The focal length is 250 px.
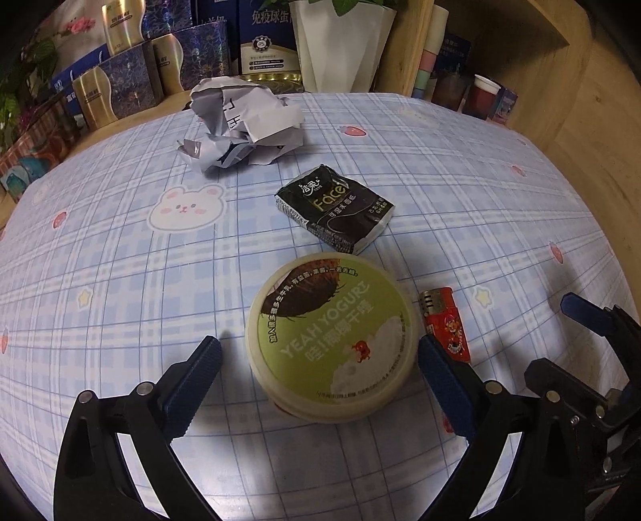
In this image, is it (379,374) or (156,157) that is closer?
(379,374)

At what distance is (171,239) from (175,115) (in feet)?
0.83

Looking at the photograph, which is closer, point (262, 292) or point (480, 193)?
point (262, 292)

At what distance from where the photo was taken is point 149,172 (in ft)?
0.62

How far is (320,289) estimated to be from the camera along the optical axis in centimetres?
11.8

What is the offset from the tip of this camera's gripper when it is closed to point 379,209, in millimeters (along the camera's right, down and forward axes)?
(39, -71, 22)

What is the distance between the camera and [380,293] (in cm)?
11.9

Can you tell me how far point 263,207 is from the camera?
0.554 feet

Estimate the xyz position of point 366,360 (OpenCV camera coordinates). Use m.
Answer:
(0.021, 0.042, 0.102)

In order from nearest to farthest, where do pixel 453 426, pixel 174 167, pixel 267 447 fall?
pixel 453 426, pixel 267 447, pixel 174 167

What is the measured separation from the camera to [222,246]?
149mm

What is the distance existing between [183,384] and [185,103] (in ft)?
1.66

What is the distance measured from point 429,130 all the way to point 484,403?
12.73 inches

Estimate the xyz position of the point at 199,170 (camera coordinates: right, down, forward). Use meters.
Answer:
(-0.090, -0.072, 0.161)

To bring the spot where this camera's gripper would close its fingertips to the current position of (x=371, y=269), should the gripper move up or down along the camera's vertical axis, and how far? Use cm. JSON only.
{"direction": "up", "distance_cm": 3.3}

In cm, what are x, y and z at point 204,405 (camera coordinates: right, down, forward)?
(-5.7, 6.9, 9.9)

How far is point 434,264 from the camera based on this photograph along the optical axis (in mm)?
155

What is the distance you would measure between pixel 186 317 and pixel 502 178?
0.36 meters

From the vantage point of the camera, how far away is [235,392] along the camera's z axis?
0.10 metres

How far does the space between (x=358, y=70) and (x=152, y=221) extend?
37.8cm

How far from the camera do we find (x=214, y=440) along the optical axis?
0.09 metres

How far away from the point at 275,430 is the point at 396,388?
0.198 ft

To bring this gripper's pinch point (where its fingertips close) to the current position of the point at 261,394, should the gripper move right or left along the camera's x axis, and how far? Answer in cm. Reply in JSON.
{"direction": "left", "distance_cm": 2.7}

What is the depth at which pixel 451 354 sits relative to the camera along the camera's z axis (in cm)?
11.2

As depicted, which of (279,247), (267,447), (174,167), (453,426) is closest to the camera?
(453,426)

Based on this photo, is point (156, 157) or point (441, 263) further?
point (156, 157)

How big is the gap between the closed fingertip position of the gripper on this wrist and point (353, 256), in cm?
4.4
